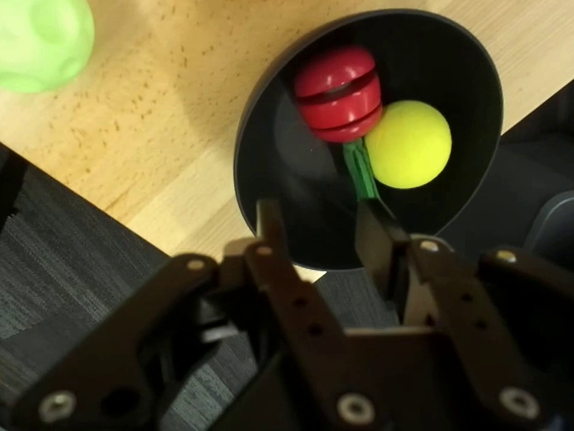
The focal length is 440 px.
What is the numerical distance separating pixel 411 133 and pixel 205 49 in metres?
0.15

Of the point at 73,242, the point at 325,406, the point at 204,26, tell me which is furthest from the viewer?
the point at 73,242

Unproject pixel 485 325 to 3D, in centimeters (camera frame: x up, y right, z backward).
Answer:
(-2.2, 4.0, -9.1)

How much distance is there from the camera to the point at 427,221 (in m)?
0.35

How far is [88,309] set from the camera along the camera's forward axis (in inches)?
52.85

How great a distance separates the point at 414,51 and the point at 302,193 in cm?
12.6

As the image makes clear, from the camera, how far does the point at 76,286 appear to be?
4.236ft

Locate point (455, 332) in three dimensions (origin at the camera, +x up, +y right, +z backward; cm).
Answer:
(-2.3, 3.3, -8.8)

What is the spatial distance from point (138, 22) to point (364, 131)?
0.16 meters

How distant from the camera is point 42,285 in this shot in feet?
4.16

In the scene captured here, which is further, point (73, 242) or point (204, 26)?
point (73, 242)

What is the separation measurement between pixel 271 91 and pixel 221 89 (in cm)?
3.5

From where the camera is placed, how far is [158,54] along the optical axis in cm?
28.3

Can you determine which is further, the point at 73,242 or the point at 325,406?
the point at 73,242

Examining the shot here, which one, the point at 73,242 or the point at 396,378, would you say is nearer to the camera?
the point at 396,378

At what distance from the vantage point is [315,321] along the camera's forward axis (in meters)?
0.09

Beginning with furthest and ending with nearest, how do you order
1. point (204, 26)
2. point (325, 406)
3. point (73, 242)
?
point (73, 242), point (204, 26), point (325, 406)

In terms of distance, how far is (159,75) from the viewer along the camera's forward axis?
29.0 centimetres

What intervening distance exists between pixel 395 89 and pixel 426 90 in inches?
0.82

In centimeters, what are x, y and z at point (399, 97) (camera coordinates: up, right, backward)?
(8.5, 8.0, -32.1)

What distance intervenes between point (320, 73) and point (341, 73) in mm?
13

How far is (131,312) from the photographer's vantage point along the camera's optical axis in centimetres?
9.7

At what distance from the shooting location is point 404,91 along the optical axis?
0.32 metres
